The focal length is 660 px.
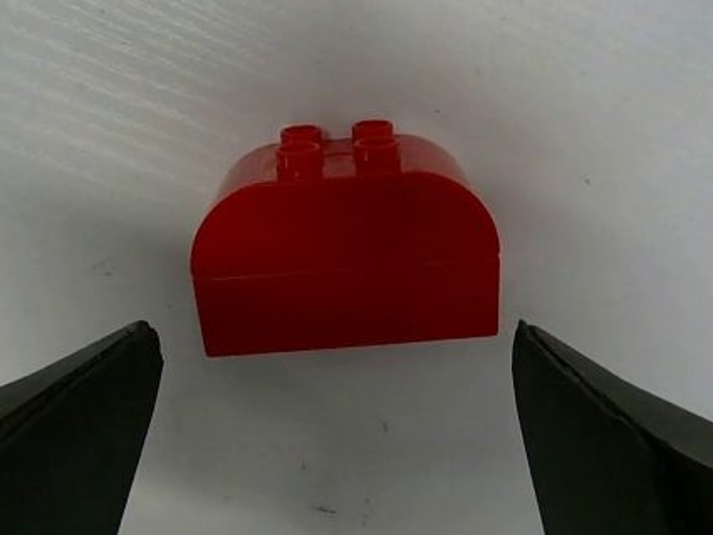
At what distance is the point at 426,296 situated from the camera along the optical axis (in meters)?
0.139

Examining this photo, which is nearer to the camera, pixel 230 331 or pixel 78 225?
pixel 230 331

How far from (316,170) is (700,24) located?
0.095 m

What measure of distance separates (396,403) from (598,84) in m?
0.101

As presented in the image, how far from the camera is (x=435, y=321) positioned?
0.464 feet

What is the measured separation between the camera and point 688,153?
0.527 ft

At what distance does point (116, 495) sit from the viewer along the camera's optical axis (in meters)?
0.126

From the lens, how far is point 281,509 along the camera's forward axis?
0.674 feet

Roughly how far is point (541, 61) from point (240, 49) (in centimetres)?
6.8

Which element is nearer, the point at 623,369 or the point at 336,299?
the point at 336,299

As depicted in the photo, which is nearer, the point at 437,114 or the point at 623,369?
the point at 437,114

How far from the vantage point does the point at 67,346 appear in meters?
0.177

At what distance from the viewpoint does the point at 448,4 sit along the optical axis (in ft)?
0.471

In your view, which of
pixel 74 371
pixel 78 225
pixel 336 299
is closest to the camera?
pixel 74 371

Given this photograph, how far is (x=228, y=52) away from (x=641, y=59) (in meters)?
0.095

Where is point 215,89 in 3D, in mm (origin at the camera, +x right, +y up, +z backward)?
(-32, 40, -150)

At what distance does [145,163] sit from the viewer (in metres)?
0.156

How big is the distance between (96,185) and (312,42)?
6.2 cm

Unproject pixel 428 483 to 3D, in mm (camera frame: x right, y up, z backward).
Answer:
(22, -67, -203)

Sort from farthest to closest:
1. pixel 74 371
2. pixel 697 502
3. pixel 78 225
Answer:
1. pixel 78 225
2. pixel 74 371
3. pixel 697 502

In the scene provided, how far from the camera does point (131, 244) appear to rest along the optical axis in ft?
0.542

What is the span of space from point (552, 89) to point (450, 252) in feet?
0.165

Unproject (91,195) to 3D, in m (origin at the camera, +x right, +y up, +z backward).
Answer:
(-0.064, 0.017, -0.159)
